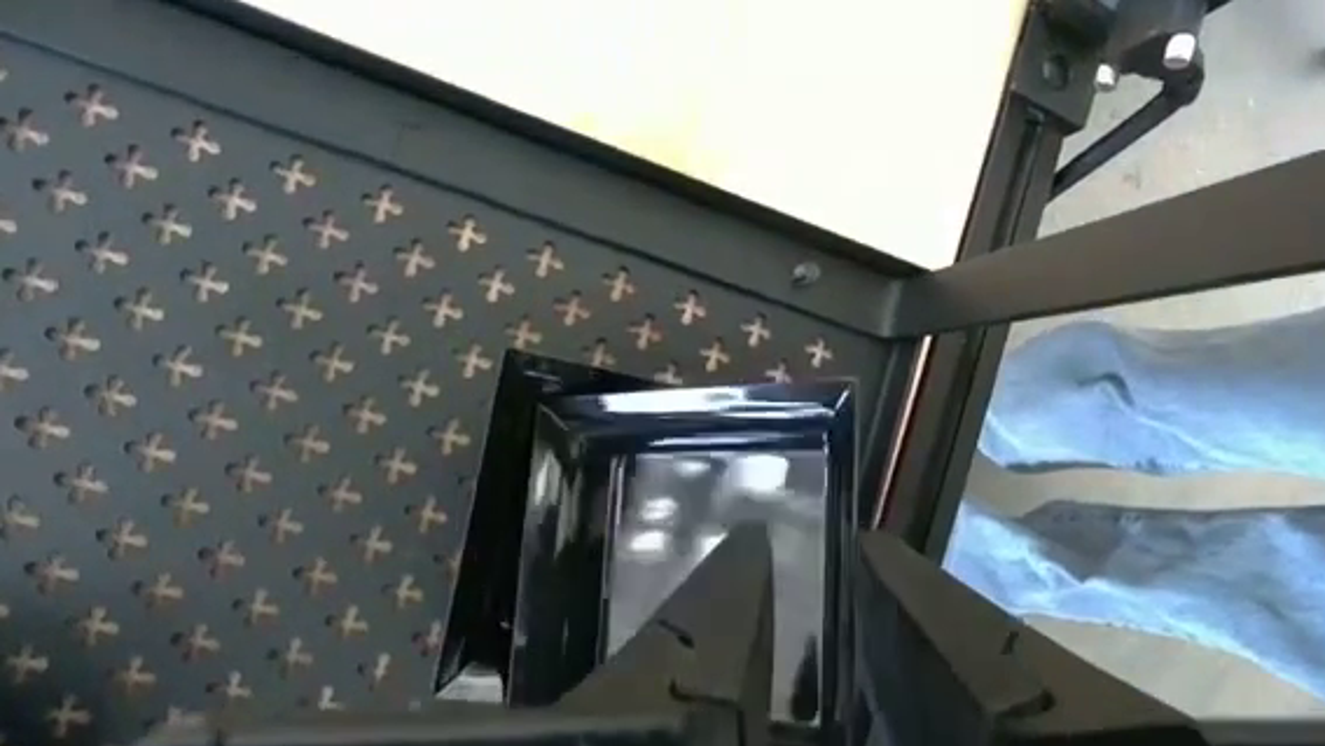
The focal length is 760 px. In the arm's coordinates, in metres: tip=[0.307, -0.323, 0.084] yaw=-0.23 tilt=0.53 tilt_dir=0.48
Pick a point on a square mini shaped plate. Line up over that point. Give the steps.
Square mini shaped plate: at (657, 464)
Spot straight below the gripper: (703, 516)
Error right in the picture: about -0.008 m
Error up in the picture: about 0.012 m
Picture right, in the arm's axes = (cos(yaw), sin(yaw)) = (cos(-0.23), sin(-0.23)) = (0.974, -0.228)
Picture up, in the arm's axes = (-sin(yaw), cos(yaw)) = (0.228, 0.974)
Move = error right * picture right + error up * picture up = -0.008 * (0.974, -0.228) + 0.012 * (0.228, 0.974) = (-0.005, 0.014) m
New position = tip + move = (0.307, -0.323) + (-0.005, 0.014) = (0.302, -0.309) m
Length of the move = sqrt((-0.005)^2 + 0.014^2) = 0.015 m
Lined up before the move (within 0.02 m)? 0.015 < 0.02, so yes
